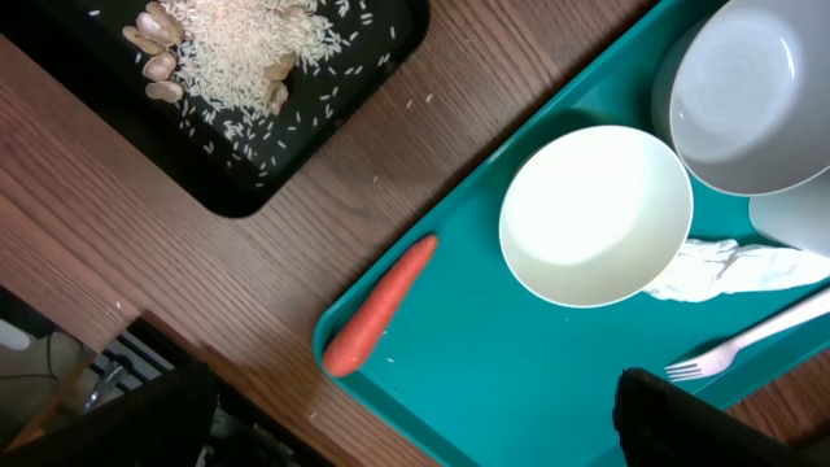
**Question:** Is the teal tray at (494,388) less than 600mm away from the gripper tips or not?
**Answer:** yes

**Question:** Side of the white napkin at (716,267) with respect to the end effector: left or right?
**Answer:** Looks like right.

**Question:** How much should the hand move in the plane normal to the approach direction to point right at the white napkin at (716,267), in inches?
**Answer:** To line the gripper up with the white napkin at (716,267) in its own frame, it should move 8.7in right and 3.4in down.

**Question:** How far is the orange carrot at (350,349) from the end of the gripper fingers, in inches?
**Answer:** The gap is 9.1in.

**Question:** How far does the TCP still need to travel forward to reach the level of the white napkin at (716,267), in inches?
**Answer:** Close to 7.7in.

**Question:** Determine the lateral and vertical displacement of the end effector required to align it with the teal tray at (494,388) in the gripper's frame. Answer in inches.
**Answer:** The alignment correction needed for the teal tray at (494,388) in the gripper's own frame is 2.7in right and 8.2in down.

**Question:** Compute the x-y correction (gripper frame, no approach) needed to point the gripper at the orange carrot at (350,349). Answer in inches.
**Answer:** The alignment correction needed for the orange carrot at (350,349) in the end effector's frame is 1.9in left and 5.7in down.

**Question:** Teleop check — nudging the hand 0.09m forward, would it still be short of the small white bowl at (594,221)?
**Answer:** yes

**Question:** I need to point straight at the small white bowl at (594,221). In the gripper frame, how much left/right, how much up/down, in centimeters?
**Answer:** The in-plane displacement from the gripper axis to the small white bowl at (594,221) amounts to 12.8cm right and 5.2cm down.

